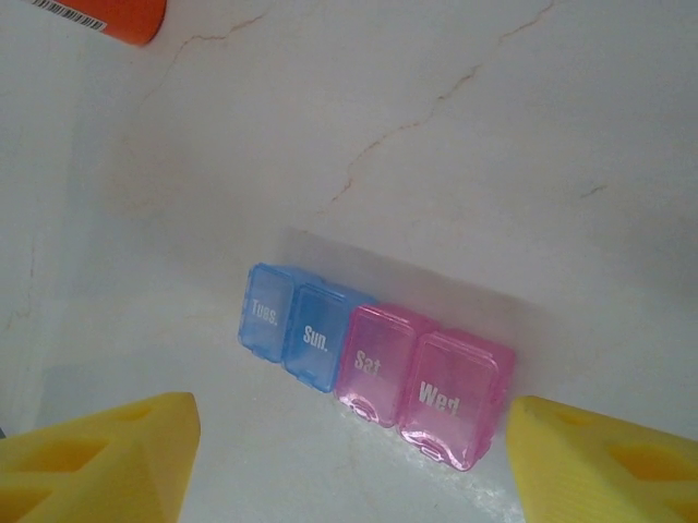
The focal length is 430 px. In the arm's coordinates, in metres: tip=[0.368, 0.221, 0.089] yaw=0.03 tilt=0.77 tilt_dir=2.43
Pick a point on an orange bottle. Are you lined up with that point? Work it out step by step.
Orange bottle: pixel (129, 21)
Going straight down, the gripper lands at: (447, 369)
Gap right in the image ≈ -0.207 m
Gap up in the image ≈ 0.185 m
Image right, in the arm's axes = (cos(yaw), sin(yaw)) = (cos(0.03), sin(0.03)) = (1.000, 0.030)
Image up, in the arm's axes = (-sin(yaw), cos(yaw)) = (-0.030, 1.000)
Move = gap right * image right + gap up * image up = -0.207 * (1.000, 0.030) + 0.185 * (-0.030, 1.000) = (-0.213, 0.179) m
New position = tip + move = (0.368, 0.221) + (-0.213, 0.179) = (0.155, 0.400) m
Length of the move = sqrt((-0.213)^2 + 0.179^2) = 0.278 m
Lined up (within 0.02 m)? 0.278 >= 0.02, so no
